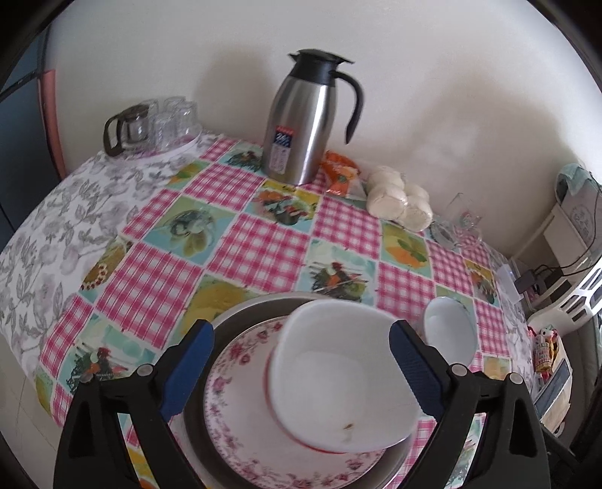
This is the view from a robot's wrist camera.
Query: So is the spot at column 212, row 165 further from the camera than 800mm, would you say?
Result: no
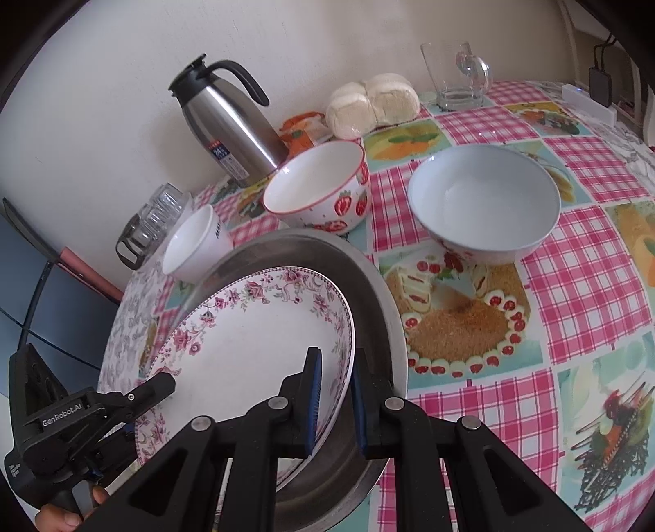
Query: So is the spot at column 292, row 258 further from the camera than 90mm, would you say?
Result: yes
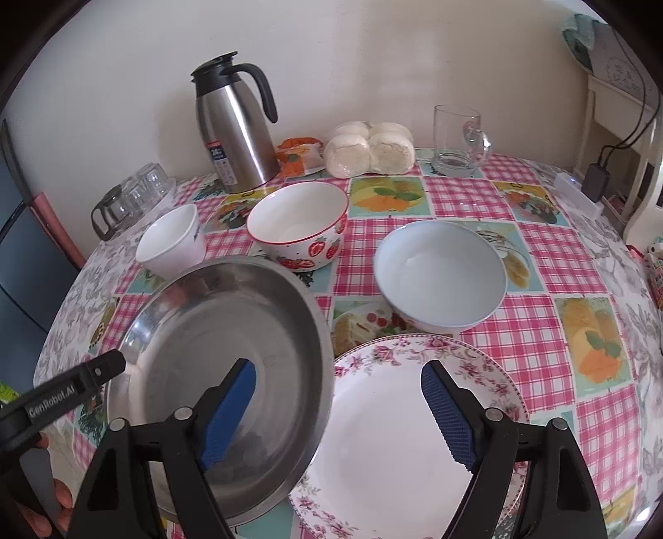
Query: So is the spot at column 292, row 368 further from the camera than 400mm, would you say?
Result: no
